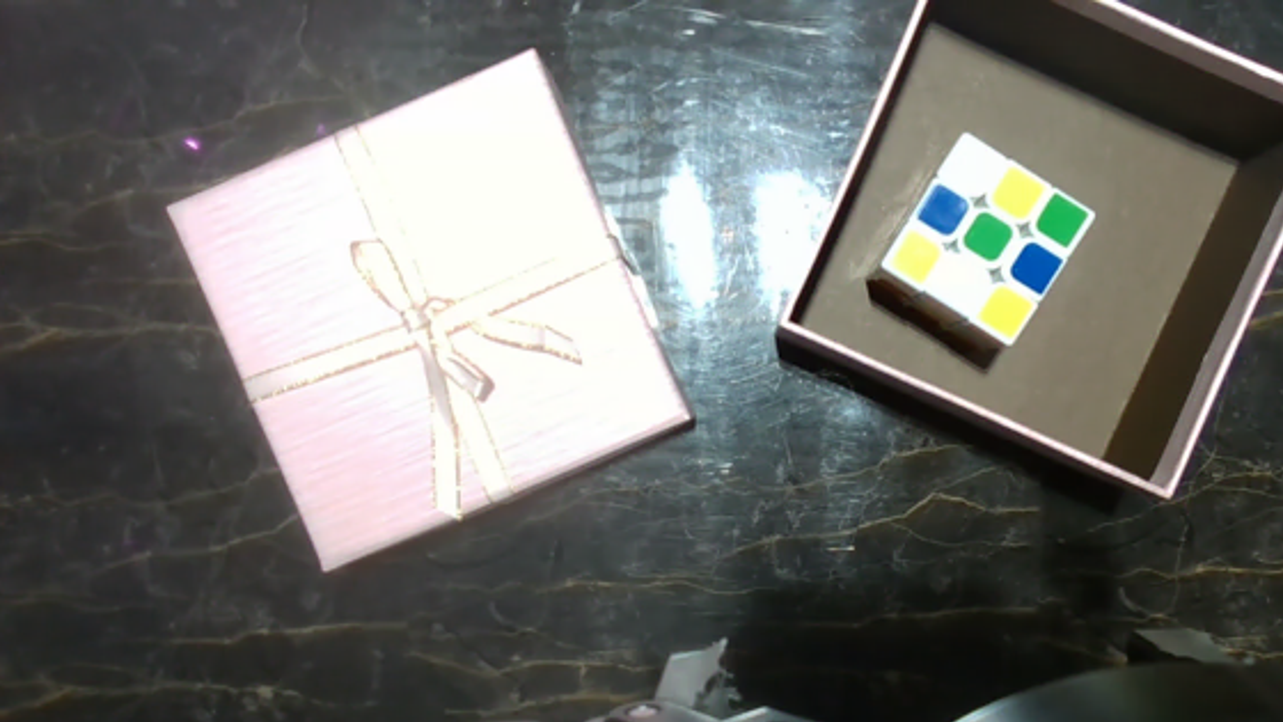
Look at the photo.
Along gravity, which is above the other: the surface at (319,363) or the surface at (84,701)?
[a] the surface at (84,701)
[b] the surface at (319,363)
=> [b] the surface at (319,363)
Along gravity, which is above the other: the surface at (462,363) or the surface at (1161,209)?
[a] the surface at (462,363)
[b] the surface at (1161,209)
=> [a] the surface at (462,363)
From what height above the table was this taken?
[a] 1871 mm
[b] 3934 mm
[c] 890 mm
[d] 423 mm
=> [d] 423 mm
